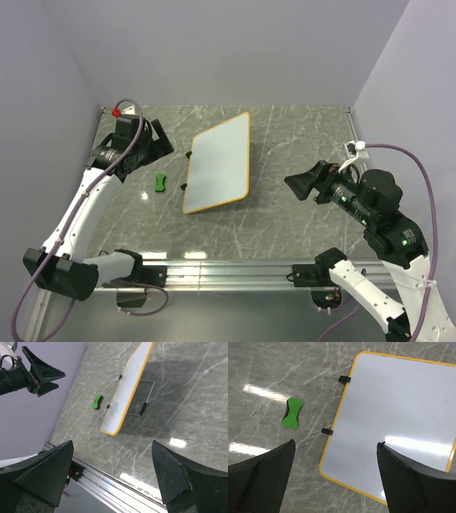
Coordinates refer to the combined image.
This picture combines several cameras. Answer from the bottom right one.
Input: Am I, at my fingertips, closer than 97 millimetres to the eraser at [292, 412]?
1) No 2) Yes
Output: 1) No
